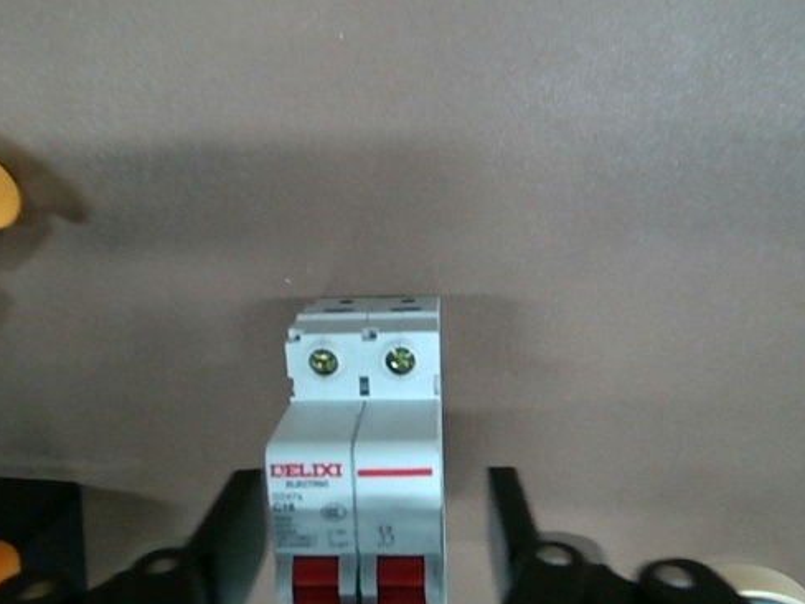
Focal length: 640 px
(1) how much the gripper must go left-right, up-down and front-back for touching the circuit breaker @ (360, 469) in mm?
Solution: 1 mm to the left / 22 mm up / 32 mm back.
